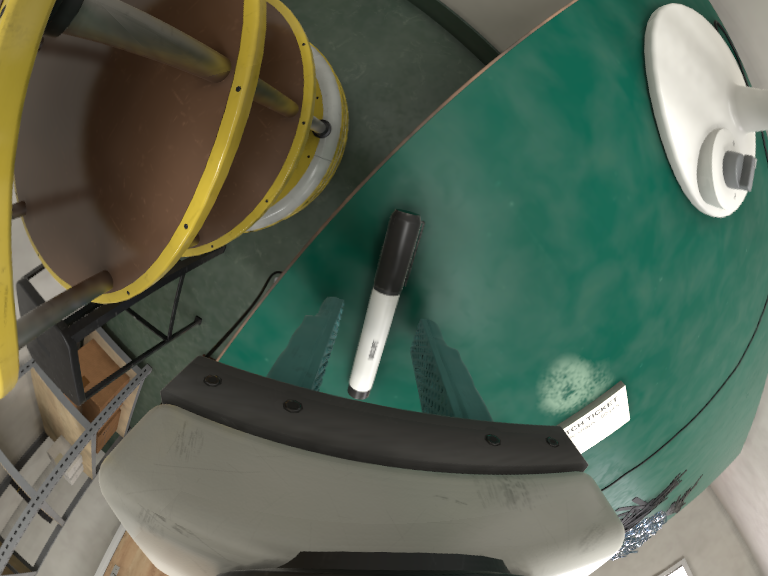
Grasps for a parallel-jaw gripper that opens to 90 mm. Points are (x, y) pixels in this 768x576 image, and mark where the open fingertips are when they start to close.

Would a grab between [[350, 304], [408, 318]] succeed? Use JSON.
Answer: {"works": true}

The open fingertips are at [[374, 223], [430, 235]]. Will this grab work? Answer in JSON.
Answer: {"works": false, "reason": "off_balance"}

